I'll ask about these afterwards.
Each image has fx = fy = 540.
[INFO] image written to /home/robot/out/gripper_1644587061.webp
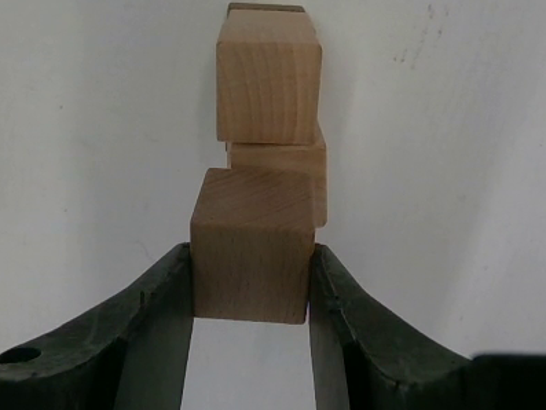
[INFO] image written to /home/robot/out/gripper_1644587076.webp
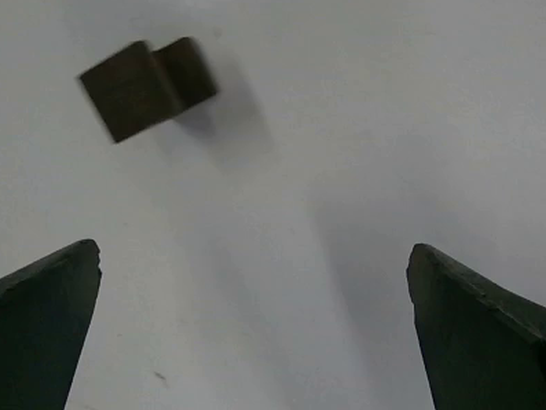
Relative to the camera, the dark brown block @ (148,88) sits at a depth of 201 millimeters.
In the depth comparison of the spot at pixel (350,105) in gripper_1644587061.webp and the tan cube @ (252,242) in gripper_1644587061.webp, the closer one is the tan cube @ (252,242) in gripper_1644587061.webp.
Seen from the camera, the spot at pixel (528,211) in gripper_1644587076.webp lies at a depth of 244 millimeters.
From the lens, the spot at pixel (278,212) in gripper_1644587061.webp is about 142 millimeters away.
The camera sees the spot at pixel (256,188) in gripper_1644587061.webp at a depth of 153 millimeters.
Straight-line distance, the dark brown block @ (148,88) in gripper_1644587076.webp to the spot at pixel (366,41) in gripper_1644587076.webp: 98 millimeters.
